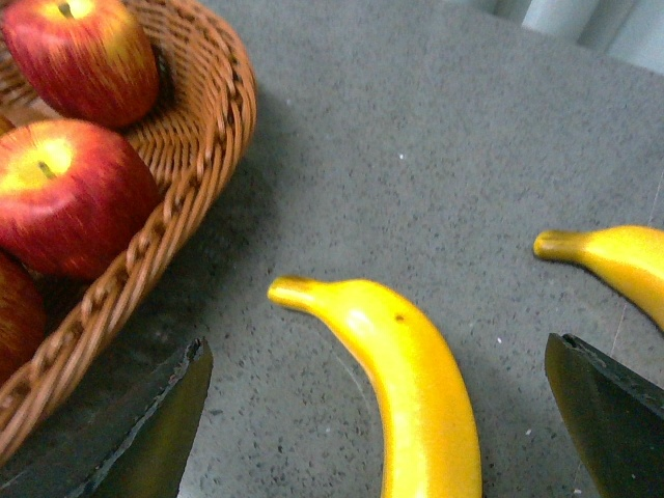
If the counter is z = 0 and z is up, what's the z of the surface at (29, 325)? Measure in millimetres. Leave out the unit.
46
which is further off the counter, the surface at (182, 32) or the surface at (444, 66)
surface at (182, 32)
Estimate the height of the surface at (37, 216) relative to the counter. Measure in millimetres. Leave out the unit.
74
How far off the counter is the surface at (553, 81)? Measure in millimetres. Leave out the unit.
0
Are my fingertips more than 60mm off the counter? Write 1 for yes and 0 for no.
1
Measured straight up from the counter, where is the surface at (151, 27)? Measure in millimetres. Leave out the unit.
54
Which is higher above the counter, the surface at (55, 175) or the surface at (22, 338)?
surface at (55, 175)
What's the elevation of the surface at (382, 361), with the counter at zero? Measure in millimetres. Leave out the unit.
34
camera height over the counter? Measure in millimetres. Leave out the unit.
207
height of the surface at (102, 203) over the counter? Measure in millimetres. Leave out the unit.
69
